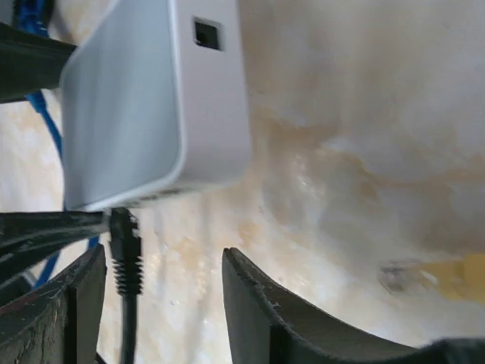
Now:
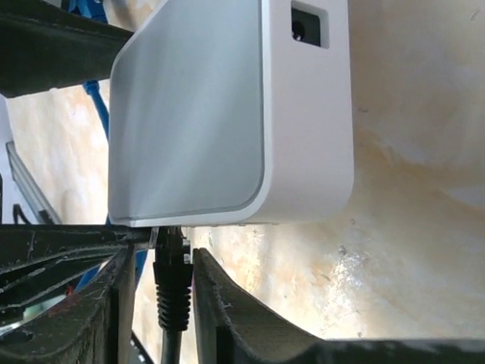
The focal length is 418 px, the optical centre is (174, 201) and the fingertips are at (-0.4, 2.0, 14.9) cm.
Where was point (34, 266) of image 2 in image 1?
[3, 249]
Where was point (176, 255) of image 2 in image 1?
[126, 230]
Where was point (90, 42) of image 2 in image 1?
[40, 56]
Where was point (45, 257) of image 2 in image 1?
[13, 240]
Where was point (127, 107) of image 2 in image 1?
[75, 112]
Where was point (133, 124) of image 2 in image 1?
[81, 127]
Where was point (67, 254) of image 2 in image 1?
[31, 238]
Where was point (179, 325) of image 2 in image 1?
[134, 289]
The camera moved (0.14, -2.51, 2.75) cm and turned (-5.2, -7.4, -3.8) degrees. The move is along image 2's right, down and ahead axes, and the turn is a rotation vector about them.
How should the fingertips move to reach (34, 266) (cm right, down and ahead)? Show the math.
Match in image 1: (3, 249)
Lens distortion: small
With the camera's turn undone = (3, 249) rotated by (5.2, 7.4, 3.8) degrees = (62, 200)
Parallax in y = 200 - 266 = -66 px
Pixels from centre = 200 - 201 = -1 px
Depth = (focal length · move down - pixels from centre · move ahead) / parallax = (418 · (-2.51) - (-1) · 2.75) / (-66) = (-1049.18 - (-2.75)) / (-66) = -1046.43 / (-66) = 15.9 cm
Right of the camera = (x - centre x) · depth / focal length = (34 - 174) · 15.9 / 418 = -5.3 cm
Down from the camera = (y - centre y) · depth / focal length = (266 - 201) · 15.9 / 418 = 2.5 cm
Offset = (right, down, depth) - fingertips = (-5.3, 2.5, 15.9) - (-0.4, 2.0, 14.9) = (-4.9, 0.5, 1.0) cm
Between the fingers? maybe
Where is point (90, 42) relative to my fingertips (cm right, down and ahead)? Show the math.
Match in image 1: (40, 56)
Lens distortion: small
With the camera's turn undone = (40, 56) rotated by (5.2, 7.4, 3.8) degrees = (105, 10)
Parallax in y = 10 - 42 = -32 px
Pixels from centre = 10 - 201 = -191 px
Depth = (focal length · move down - pixels from centre · move ahead) / parallax = (418 · (-2.51) - (-191) · 2.75) / (-32) = (-1049.18 - (-525.25)) / (-32) = -523.93 / (-32) = 16.4 cm
Right of the camera = (x - centre x) · depth / focal length = (90 - 174) · 16.4 / 418 = -3.3 cm
Down from the camera = (y - centre y) · depth / focal length = (42 - 201) · 16.4 / 418 = -6.2 cm
Offset = (right, down, depth) - fingertips = (-3.3, -6.2, 16.4) - (-0.4, 2.0, 14.9) = (-2.9, -8.2, 1.5) cm
Between the fingers? no
